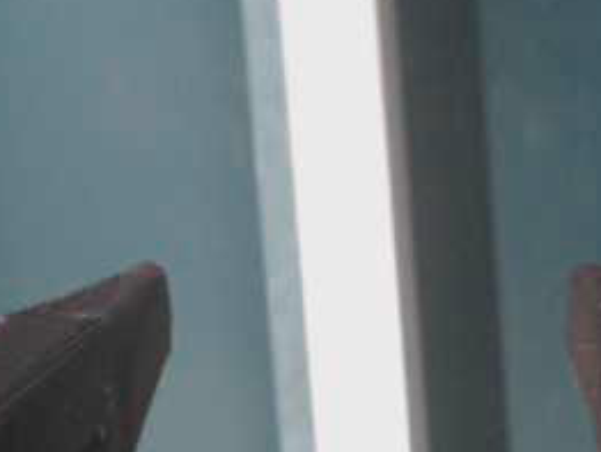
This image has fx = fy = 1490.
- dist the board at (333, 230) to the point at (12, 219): 6 centimeters
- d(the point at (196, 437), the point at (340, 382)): 3 centimeters
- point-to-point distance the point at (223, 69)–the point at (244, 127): 1 centimeter
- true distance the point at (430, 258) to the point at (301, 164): 3 centimeters
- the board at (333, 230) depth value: 27 centimeters
